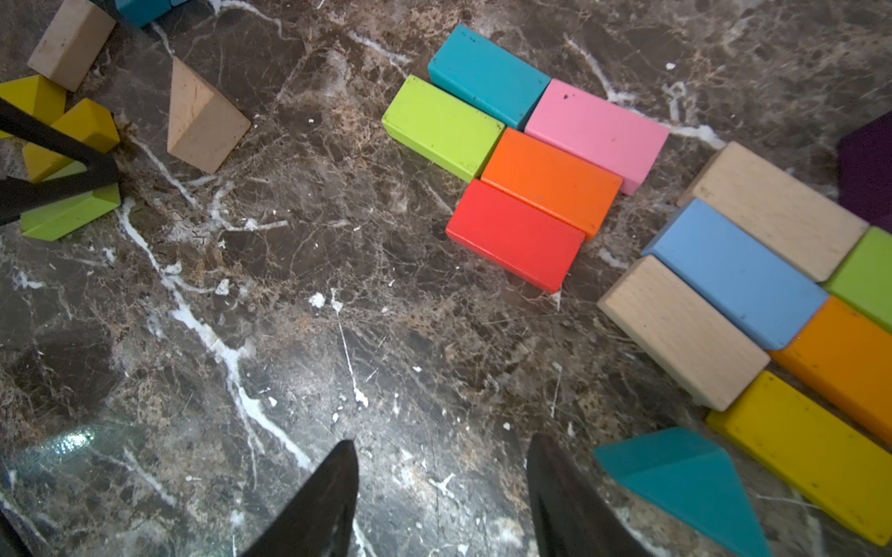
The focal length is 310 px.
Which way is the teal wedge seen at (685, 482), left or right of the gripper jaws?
right
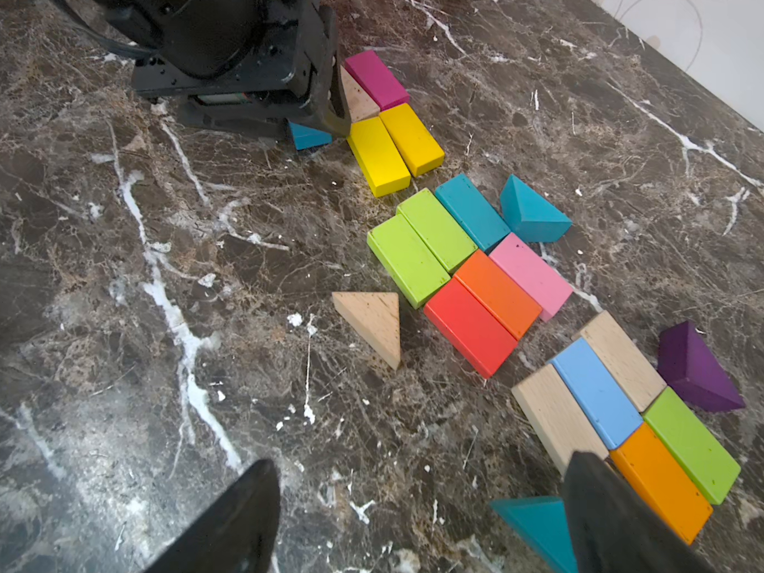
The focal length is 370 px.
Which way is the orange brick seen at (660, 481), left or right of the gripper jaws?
right
